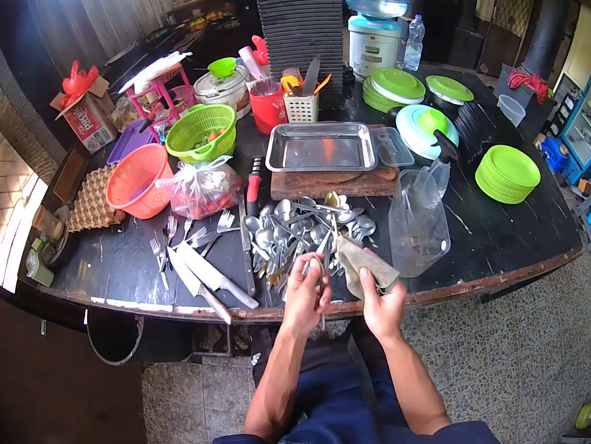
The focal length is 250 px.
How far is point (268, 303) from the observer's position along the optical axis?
0.552m

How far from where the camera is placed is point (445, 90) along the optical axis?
76.8 cm

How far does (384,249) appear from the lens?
595 mm

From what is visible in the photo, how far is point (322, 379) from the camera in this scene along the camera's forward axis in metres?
0.441

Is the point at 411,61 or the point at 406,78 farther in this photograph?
the point at 411,61

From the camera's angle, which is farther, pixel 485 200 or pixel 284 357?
pixel 485 200

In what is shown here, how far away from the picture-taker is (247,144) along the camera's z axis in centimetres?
97.2

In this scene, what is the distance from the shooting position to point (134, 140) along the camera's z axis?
990mm

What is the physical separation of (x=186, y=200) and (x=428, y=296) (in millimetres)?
677

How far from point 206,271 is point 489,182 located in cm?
86.0

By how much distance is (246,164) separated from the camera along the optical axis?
0.865m

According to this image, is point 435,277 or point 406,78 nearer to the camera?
point 435,277

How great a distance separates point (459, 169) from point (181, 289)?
36.66 inches

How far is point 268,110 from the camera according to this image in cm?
73.3

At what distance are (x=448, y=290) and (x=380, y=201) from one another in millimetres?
307

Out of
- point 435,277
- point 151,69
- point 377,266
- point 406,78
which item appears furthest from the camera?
point 406,78

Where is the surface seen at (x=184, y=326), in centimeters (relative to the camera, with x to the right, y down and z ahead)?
(-57.7, 53.3, 108.9)

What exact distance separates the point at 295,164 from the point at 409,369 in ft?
1.882

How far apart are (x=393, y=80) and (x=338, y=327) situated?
126.1 centimetres

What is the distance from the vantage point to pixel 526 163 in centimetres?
50.0

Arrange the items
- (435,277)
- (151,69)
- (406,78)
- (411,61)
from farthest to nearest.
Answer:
(411,61), (406,78), (151,69), (435,277)

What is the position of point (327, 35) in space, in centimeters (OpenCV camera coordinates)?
(9.7, -59.7, 61.4)

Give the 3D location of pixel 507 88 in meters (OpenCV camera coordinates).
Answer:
(2.266, -1.456, 1.568)
